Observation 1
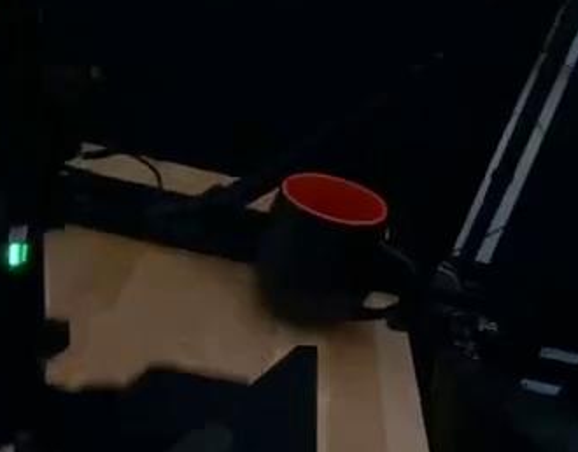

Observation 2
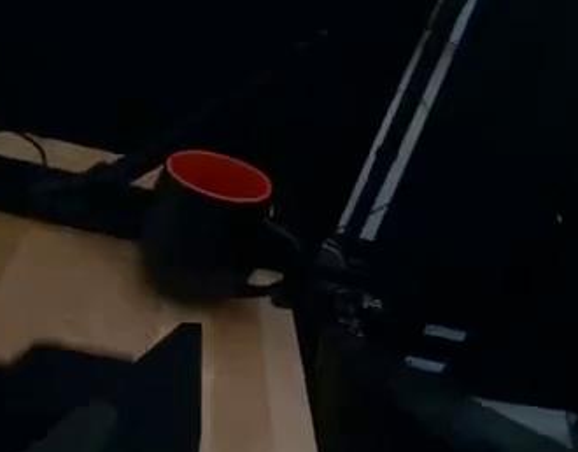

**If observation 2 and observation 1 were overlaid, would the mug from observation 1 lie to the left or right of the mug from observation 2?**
Right.

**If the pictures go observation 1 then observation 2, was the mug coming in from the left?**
No.

